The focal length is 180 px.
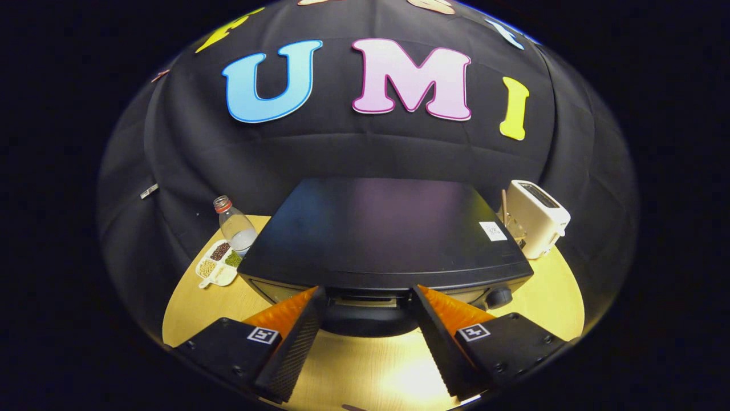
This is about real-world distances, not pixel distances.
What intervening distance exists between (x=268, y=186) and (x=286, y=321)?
614 millimetres

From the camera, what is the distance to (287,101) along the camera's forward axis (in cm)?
39.3

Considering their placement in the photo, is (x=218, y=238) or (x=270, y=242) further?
(x=218, y=238)

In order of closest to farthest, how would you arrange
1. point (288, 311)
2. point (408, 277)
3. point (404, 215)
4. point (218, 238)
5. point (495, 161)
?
point (288, 311) < point (408, 277) < point (404, 215) < point (218, 238) < point (495, 161)

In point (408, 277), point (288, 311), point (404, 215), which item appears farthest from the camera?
point (404, 215)

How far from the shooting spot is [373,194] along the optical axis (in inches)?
11.07

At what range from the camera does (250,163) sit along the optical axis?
514mm

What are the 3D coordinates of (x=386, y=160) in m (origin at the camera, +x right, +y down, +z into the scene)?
(0.050, -0.169, 0.552)

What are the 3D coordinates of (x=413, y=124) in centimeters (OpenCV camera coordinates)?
(12.8, -28.1, 47.7)

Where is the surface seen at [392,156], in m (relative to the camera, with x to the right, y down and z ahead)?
(0.067, -0.182, 0.545)

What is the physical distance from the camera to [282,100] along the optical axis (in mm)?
388

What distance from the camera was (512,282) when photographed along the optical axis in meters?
0.14

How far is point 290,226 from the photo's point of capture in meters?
0.21

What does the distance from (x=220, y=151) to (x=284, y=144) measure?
27.4 cm

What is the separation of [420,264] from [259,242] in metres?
0.18

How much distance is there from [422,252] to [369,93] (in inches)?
18.60

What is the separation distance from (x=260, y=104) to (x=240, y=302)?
0.60 metres

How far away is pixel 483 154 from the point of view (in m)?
0.54

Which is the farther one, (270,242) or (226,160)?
(226,160)

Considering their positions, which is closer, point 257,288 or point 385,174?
point 257,288

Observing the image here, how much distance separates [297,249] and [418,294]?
0.426ft

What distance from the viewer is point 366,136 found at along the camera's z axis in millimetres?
499

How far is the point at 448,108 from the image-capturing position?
0.43m
